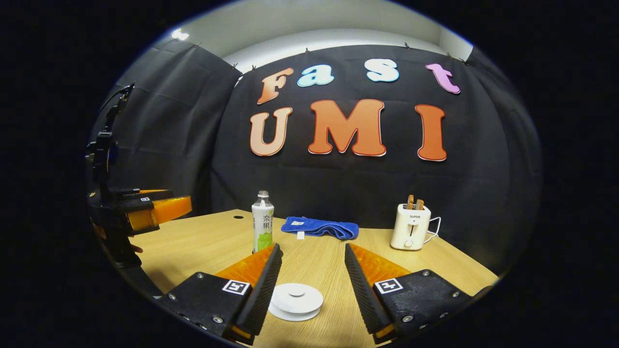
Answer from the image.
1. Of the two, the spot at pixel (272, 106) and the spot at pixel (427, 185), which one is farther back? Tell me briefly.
Looks like the spot at pixel (272, 106).
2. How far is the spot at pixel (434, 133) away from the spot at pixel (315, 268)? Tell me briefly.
Best guess: 76.1 centimeters.
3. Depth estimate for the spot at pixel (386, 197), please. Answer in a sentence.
That's 63.2 centimeters.
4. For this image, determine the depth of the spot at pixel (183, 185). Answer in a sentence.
I'd say 73.7 centimeters.
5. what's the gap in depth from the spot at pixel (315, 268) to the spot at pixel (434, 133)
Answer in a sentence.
It's 15.3 centimeters farther away.
